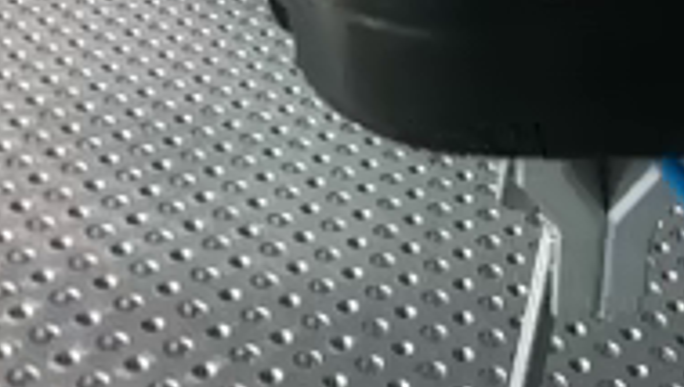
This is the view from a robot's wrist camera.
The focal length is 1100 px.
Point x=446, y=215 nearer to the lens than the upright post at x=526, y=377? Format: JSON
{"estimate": false}
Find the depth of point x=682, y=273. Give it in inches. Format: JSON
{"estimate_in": 16.1}
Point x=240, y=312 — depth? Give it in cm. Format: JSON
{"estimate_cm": 37.3}
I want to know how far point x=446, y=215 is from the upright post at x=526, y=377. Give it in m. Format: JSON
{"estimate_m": 0.170}
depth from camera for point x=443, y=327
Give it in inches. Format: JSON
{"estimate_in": 14.7}
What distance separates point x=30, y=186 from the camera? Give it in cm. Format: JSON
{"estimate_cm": 43.1}
